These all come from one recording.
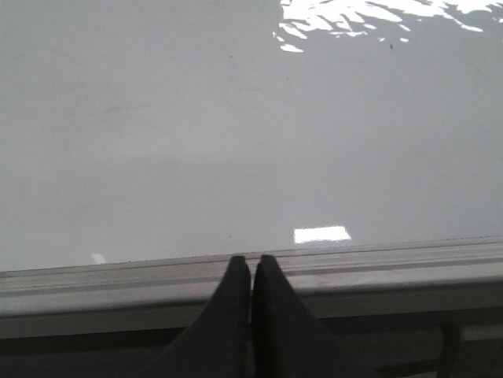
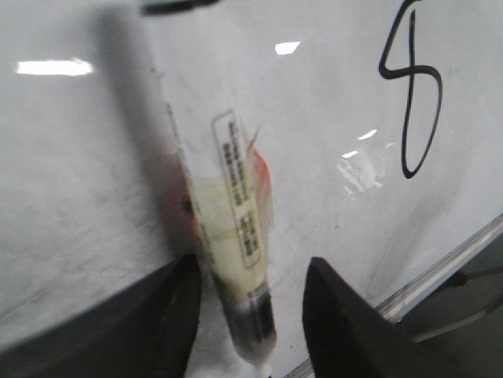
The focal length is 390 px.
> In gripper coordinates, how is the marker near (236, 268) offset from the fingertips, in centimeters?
left by 0, up by 2, back by 2
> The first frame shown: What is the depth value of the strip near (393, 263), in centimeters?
18
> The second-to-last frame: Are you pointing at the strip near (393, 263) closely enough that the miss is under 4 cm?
no
